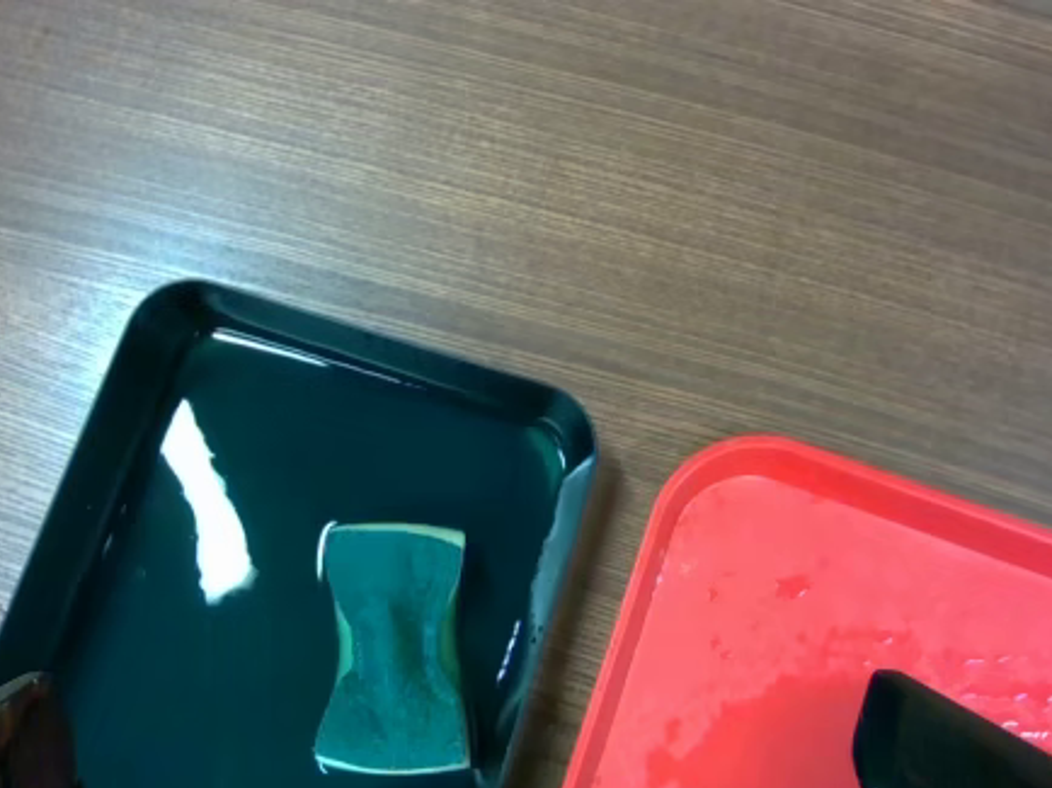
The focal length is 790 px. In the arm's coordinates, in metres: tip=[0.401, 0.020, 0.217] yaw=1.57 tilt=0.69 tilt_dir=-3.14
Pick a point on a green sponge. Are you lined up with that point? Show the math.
Green sponge: at (393, 726)
Spot straight below the gripper: (467, 651)
Error right in the picture ≈ -0.026 m
Error up in the picture ≈ -0.025 m
Picture right, in the arm's axes = (cos(yaw), sin(yaw)) = (cos(1.57), sin(1.57)) = (0.001, 1.000)
Picture up, in the arm's axes = (-sin(yaw), cos(yaw)) = (-1.000, 0.001)
Move = error right × picture right + error up × picture up = -0.026 × (0.001, 1.000) + (-0.025) × (-1.000, 0.001) = (0.025, -0.026) m
Target = tip + move = (0.401, 0.020) + (0.025, -0.026) = (0.426, -0.006) m
Distance to move = √(0.025² + (-0.026)²) = 0.036 m
Lined up (within 0.02 m)? 0.036 ≥ 0.02, so no
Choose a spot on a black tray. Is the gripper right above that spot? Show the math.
Black tray: at (364, 427)
Spot straight below the gripper: (467, 651)
Error right in the picture ≈ -0.043 m
Error up in the picture ≈ 0.091 m
Picture right, in the arm's axes = (cos(yaw), sin(yaw)) = (cos(1.57), sin(1.57)) = (0.001, 1.000)
Picture up, in the arm's axes = (-sin(yaw), cos(yaw)) = (-1.000, 0.001)
Move = error right × picture right + error up × picture up = -0.043 × (0.001, 1.000) + 0.091 × (-1.000, 0.001) = (-0.091, -0.043) m
Target = tip + move = (0.401, 0.020) + (-0.091, -0.043) = (0.310, -0.023) m
Distance to move = √((-0.091)² + (-0.043)²) = 0.101 m
Lined up (within 0.02 m)? 0.101 ≥ 0.02, so no
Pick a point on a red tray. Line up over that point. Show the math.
Red tray: at (822, 573)
Spot straight below the gripper: (467, 651)
Error right in the picture ≈ 0.145 m
Error up in the picture ≈ 0.031 m
Picture right, in the arm's axes = (cos(yaw), sin(yaw)) = (cos(1.57), sin(1.57)) = (0.001, 1.000)
Picture up, in the arm's axes = (-sin(yaw), cos(yaw)) = (-1.000, 0.001)
Move = error right × picture right + error up × picture up = 0.145 × (0.001, 1.000) + 0.031 × (-1.000, 0.001) = (-0.031, 0.145) m
Target = tip + move = (0.401, 0.020) + (-0.031, 0.145) = (0.370, 0.165) m
Distance to move = √((-0.031)² + 0.145²) = 0.148 m
Lined up to begin with (within 0.02 m)? 0.148 ≥ 0.02, so no
